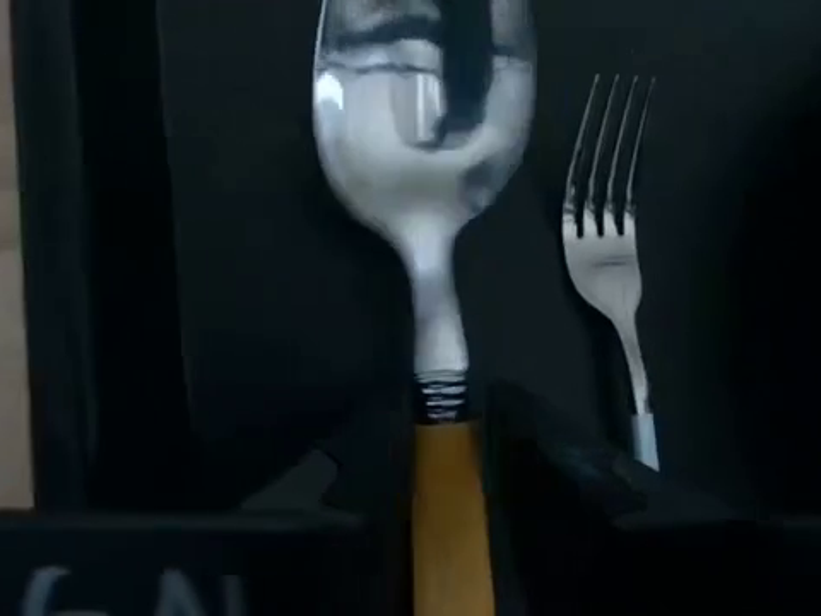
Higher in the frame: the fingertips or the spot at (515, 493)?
the fingertips
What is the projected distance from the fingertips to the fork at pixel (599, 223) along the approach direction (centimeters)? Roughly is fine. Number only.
5
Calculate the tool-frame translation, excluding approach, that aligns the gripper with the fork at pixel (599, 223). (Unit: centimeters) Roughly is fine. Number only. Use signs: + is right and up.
(4, 3)
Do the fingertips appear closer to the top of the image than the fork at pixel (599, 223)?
no
